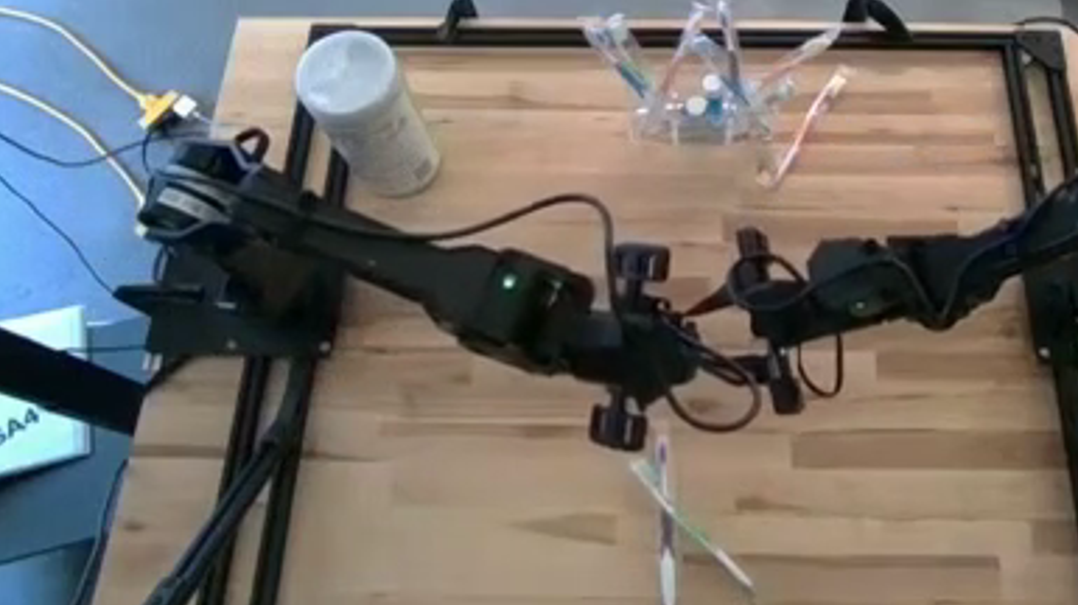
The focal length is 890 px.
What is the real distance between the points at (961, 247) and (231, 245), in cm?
60.4
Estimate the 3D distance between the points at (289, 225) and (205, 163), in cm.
10.5
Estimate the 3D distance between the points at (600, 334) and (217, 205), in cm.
31.4
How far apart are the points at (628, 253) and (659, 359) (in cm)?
15.0
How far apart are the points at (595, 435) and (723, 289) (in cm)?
19.8
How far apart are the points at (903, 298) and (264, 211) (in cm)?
53.1
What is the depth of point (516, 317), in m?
0.655
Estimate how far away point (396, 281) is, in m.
0.643
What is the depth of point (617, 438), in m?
0.765
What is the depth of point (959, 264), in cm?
79.7
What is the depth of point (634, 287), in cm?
79.3
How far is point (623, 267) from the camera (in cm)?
79.8
